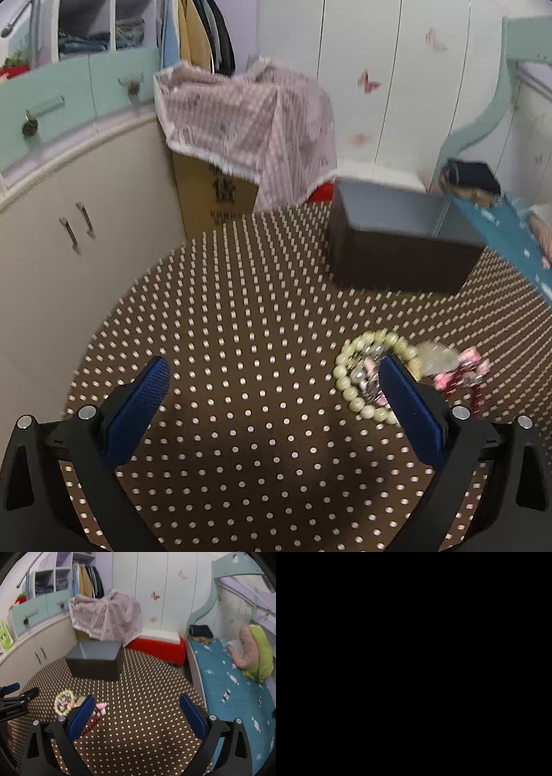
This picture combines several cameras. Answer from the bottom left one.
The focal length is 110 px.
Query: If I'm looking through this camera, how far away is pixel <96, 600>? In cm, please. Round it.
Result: 99
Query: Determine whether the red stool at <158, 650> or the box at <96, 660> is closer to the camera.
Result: box
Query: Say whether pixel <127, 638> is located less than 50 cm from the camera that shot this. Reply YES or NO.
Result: NO
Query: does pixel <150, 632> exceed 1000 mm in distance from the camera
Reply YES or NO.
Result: YES
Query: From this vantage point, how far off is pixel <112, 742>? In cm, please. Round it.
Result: 15
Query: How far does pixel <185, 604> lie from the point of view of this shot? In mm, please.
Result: 1156
